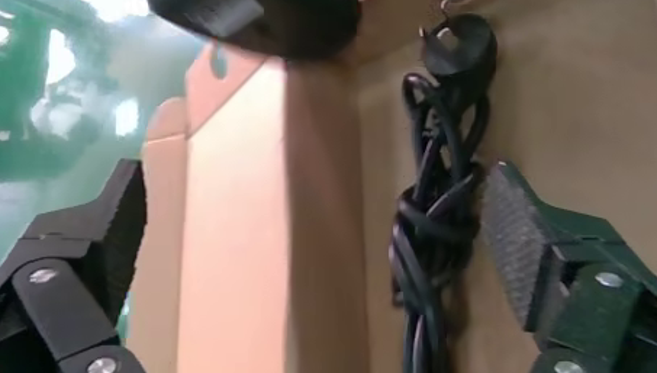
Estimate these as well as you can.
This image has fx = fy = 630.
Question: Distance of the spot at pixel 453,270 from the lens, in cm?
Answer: 30.7 cm

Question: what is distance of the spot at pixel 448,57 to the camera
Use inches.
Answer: 12.1 in

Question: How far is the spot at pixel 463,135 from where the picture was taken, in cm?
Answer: 31.3 cm

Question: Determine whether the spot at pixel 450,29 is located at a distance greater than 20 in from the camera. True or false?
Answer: false

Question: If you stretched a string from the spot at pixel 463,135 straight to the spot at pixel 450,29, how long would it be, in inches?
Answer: 2.1 in

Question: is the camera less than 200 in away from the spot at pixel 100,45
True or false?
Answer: true

